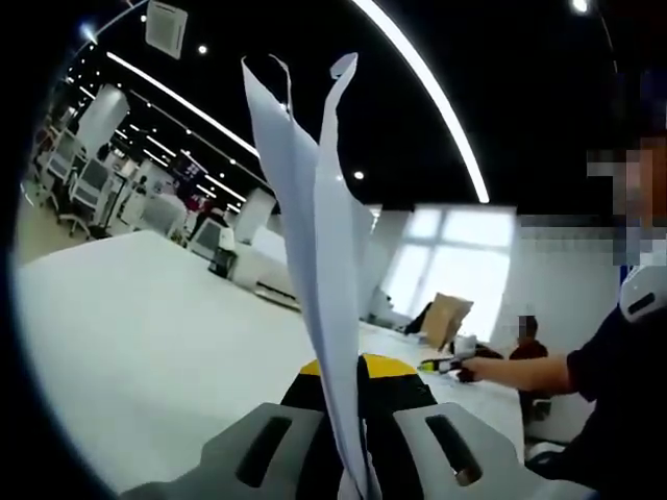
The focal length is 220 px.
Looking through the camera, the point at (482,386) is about 51 centimetres away.
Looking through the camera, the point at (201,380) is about 14 centimetres away.
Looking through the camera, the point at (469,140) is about 171 centimetres away.
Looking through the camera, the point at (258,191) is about 515 centimetres away.
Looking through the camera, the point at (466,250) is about 266 centimetres away.
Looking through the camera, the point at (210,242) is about 191 centimetres away.
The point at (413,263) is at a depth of 312 centimetres.
